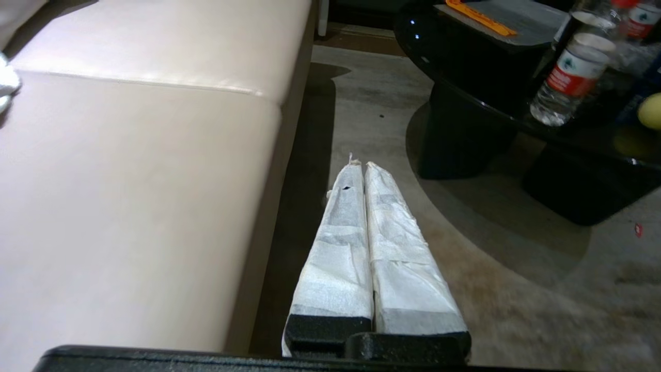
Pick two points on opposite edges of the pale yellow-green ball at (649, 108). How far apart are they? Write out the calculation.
Real size ≈ 5.6 cm
Endpoints: (649, 96), (649, 127)
Size in pixels = 127 - 96 = 31 px
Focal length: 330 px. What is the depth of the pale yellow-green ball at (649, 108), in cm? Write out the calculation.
Distance = focal length * real size / size in pixels = 330 * 5.6 / 31 = 59.6 cm
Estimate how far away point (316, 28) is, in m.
1.825
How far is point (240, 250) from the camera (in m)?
0.360
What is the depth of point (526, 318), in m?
0.799
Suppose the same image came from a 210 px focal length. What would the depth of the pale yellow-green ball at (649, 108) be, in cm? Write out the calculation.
Distance = focal length * real size / size in pixels = 210 * 5.6 / 31 = 37.9 cm
